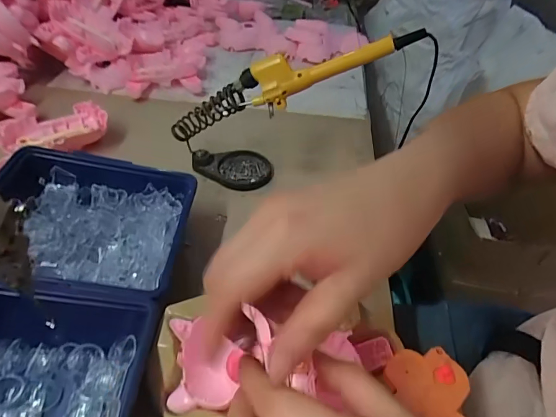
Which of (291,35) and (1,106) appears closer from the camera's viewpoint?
(1,106)

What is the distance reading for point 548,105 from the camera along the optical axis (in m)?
0.28

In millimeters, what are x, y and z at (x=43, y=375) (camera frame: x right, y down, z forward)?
(-171, 123, 287)

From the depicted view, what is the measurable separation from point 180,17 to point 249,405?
0.75 m

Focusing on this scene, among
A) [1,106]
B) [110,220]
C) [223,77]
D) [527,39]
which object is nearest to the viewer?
[110,220]

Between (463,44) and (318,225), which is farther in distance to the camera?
(463,44)

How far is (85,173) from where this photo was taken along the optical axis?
377 mm

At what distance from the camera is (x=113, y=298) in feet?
0.92

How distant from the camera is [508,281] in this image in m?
0.73

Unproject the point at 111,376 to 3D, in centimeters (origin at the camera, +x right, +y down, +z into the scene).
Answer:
(-12.2, 12.3, 28.6)

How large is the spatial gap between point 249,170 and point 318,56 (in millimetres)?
350

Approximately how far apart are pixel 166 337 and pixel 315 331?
14.5 cm

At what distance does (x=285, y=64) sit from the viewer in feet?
1.26

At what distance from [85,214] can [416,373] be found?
314mm

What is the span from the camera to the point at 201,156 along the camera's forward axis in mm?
466

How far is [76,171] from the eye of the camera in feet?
1.23

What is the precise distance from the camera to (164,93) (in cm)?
60.0

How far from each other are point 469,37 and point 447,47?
73 mm

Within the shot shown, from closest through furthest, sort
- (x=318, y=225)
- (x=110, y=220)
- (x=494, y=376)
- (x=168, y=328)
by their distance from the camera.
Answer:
(x=318, y=225)
(x=168, y=328)
(x=494, y=376)
(x=110, y=220)

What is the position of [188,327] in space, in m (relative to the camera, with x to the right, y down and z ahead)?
(-0.063, 0.085, 0.276)

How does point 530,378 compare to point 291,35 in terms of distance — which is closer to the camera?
point 530,378

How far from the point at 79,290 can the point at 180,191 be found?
13.5cm

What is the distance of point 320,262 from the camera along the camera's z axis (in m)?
0.16
